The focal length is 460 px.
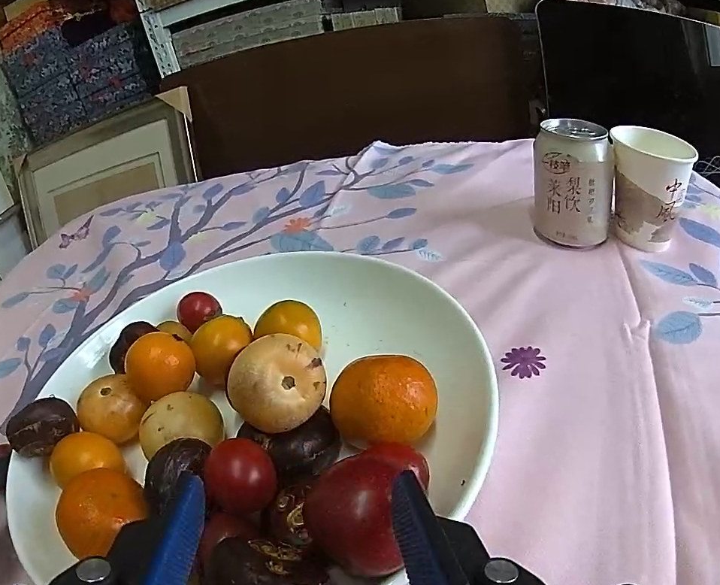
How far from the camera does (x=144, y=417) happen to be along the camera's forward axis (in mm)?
198

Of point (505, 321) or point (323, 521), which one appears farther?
point (505, 321)

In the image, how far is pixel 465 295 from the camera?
0.997 feet

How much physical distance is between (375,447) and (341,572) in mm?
52

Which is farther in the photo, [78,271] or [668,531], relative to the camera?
[78,271]

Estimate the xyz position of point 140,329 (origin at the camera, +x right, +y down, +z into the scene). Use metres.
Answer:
(-0.129, 0.019, 0.250)

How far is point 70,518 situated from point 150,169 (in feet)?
3.754

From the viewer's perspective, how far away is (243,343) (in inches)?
9.54

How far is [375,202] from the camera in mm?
436

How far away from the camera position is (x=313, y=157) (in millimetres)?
1113

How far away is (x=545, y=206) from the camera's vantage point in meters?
0.337

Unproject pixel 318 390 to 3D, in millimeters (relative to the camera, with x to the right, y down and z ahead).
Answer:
(-17, 40, 185)

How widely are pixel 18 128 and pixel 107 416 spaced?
154.5cm

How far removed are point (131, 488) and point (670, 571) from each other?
22.9 centimetres

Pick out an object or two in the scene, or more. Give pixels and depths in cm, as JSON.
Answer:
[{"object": "drink can", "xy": [574, 184], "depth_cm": 30.7}, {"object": "paper cup", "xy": [653, 188], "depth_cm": 28.5}, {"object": "dark red fruit", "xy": [360, 515], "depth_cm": 12.6}]

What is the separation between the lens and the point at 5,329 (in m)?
0.371

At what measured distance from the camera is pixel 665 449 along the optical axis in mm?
181

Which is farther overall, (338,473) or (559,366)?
(559,366)
